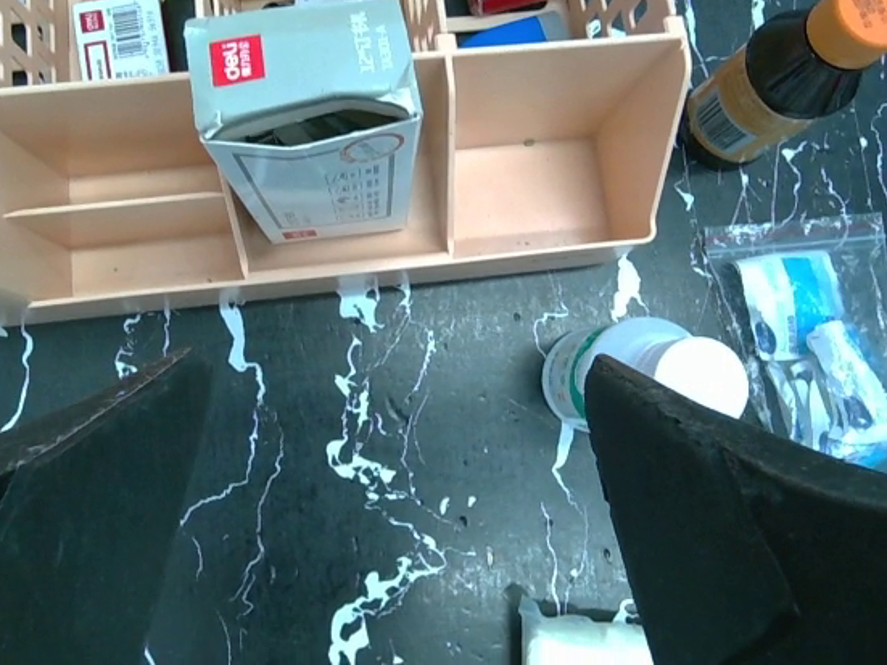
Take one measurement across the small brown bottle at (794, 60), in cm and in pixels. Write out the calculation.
True size ≈ 4.2 cm
Edges: (771, 20), (826, 114)
Apparent size = √((826 - 771)² + (114 - 20)²) = 109 px
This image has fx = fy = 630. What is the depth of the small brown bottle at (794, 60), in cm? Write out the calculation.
Depth = focal length × true size / apparent size = 630 × 4.2 / 109 = 24.3 cm
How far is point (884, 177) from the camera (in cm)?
30.5
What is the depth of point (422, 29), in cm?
25.3
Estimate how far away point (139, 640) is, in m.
0.11
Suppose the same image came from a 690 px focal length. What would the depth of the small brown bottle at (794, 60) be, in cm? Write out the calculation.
Depth = focal length × true size / apparent size = 690 × 4.2 / 109 = 26.6 cm
